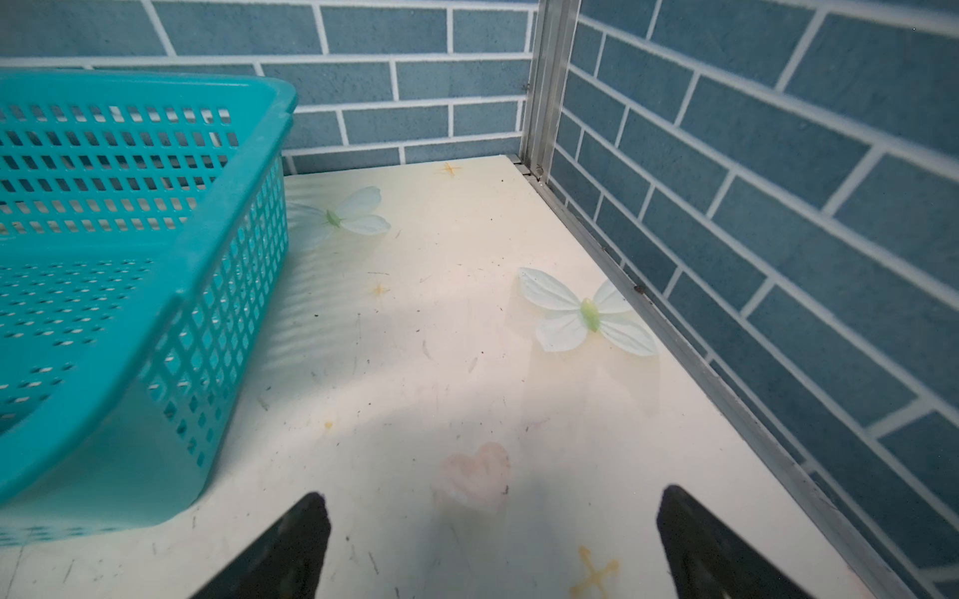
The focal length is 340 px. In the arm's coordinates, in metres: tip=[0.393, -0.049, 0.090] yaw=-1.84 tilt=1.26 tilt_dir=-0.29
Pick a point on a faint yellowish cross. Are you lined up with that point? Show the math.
Faint yellowish cross: pixel (614, 566)
Going straight down, the gripper lands at: (473, 565)
Error right in the picture ≈ 0.066 m
Error up in the picture ≈ 0.001 m
Picture right, in the arm's axes = (cos(yaw), sin(yaw)) = (cos(-1.84), sin(-1.84)) = (-0.266, -0.964)
Picture up, in the arm's axes = (-sin(yaw), cos(yaw)) = (0.964, -0.266)
Move = error right × picture right + error up × picture up = 0.066 × (-0.266, -0.964) + 0.001 × (0.964, -0.266) = (-0.017, -0.064) m
Target = tip + move = (0.393, -0.049) + (-0.017, -0.064) = (0.376, -0.113) m
Distance to move = √((-0.017)² + (-0.064)²) = 0.066 m
Lined up (within 0.02 m)? 0.066 ≥ 0.02, so no
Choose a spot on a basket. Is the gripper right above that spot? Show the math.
Basket: pixel (145, 213)
Going straight down, the gripper lands at: (473, 565)
Error right in the picture ≈ -0.256 m
Error up in the picture ≈ 0.196 m
Picture right, in the arm's axes = (cos(yaw), sin(yaw)) = (cos(-1.84), sin(-1.84)) = (-0.266, -0.964)
Picture up, in the arm's axes = (-sin(yaw), cos(yaw)) = (0.964, -0.266)
Move = error right × picture right + error up × picture up = -0.256 × (-0.266, -0.964) + 0.196 × (0.964, -0.266) = (0.257, 0.195) m
Target = tip + move = (0.393, -0.049) + (0.257, 0.195) = (0.650, 0.146) m
Distance to move = √(0.257² + 0.195²) = 0.323 m
Lined up (within 0.02 m)? 0.323 ≥ 0.02, so no
